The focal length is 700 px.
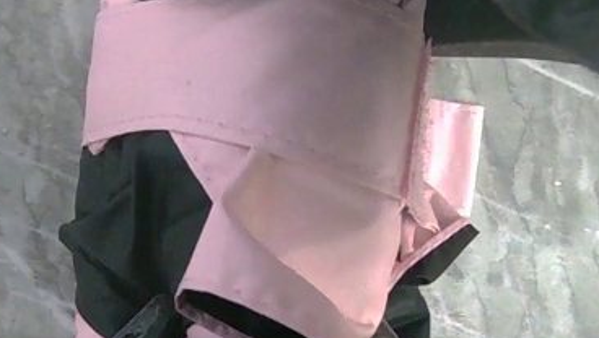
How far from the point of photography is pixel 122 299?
0.435 feet

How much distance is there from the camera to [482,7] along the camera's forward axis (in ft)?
0.409

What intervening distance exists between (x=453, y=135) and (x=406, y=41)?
0.074 m

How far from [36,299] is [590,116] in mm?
158

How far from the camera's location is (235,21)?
0.393ft

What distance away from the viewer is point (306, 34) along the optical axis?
0.382ft

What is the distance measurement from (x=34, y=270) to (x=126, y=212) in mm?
47

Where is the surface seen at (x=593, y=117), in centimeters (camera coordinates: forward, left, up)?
(20.5, -8.5, 1.5)

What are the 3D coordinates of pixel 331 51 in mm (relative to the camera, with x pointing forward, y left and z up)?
(117, -5, 19)

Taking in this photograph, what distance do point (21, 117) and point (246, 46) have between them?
0.233ft

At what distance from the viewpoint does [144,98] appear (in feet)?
0.409

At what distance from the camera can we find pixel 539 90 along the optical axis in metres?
0.201

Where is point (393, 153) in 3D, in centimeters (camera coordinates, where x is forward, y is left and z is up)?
(12.0, -1.6, 0.2)

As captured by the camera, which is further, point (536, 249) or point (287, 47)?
point (536, 249)

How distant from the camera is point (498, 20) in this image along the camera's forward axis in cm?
12.6

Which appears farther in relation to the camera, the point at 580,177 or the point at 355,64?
the point at 580,177

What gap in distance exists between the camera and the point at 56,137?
16.4 cm

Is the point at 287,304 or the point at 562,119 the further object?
the point at 562,119

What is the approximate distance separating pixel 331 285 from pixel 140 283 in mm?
38

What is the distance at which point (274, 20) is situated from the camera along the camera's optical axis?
11.7cm

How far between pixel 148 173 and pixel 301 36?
0.117ft
